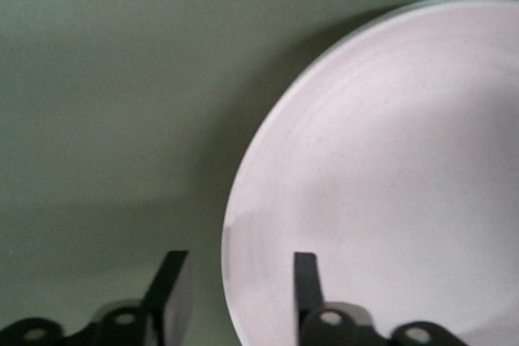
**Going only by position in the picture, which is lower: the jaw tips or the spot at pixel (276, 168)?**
the jaw tips

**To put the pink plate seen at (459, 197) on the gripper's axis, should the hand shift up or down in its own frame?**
up

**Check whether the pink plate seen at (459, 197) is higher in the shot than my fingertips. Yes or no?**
yes

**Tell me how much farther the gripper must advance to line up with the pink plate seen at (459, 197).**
56 millimeters

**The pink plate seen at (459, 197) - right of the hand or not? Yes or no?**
yes

